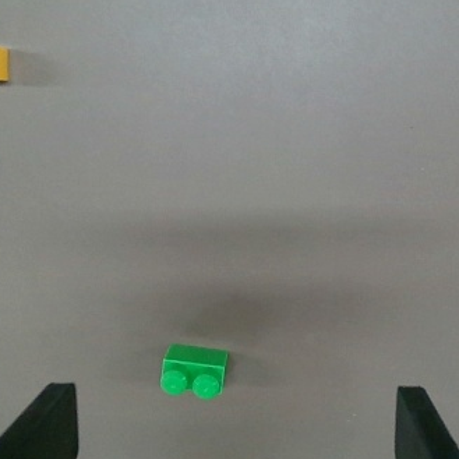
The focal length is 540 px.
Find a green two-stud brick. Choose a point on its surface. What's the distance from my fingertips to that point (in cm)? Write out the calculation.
Where the fingertips would meet: at (239, 397), depth ≈ 16.4 cm
Green two-stud brick: at (196, 369), depth ≈ 53.7 cm
Forward = object depth − fingertip depth = 53.7 − 16.4 = 37.3 cm
Right of the fingertips ≈ -6.7 cm
Down from the fingertips ≈ 11.3 cm
Distance = √(forward² + right² + down²) = √(37.3² + (-6.7)² + 11.3²) = 39.5 cm
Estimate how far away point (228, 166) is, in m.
0.548
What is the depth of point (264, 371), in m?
0.583
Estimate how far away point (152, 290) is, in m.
0.569
